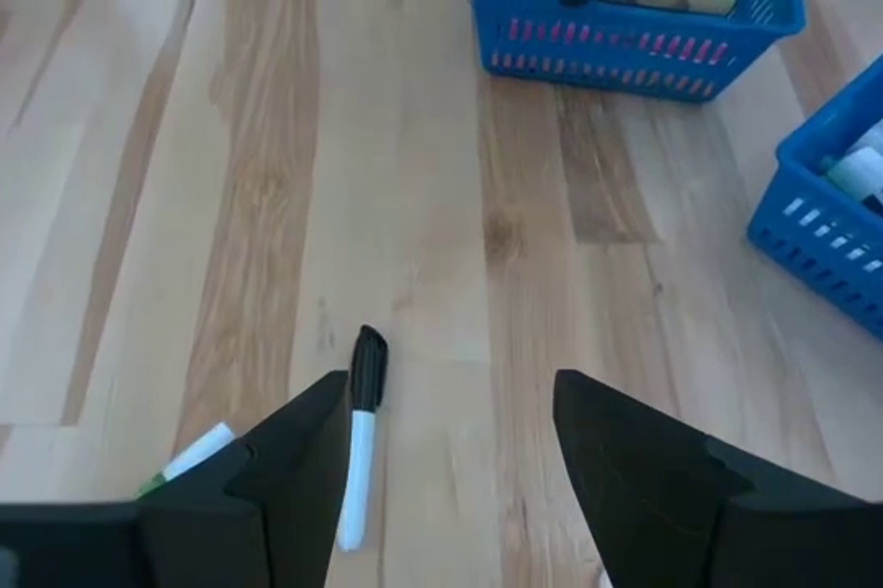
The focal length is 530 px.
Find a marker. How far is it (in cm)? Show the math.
Location: (370, 348)
Endpoints: (347, 550), (373, 329)
Size in the image = √((373 − 347)² + (550 − 329)²) = 223 px
Actual size ≈ 8.6 cm
Depth = focal length × actual size ÷ size in the image = 530 × 8.6 ÷ 223 = 20.4 cm
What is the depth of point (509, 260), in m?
0.251
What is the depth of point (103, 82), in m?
0.312
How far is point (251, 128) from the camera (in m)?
0.292
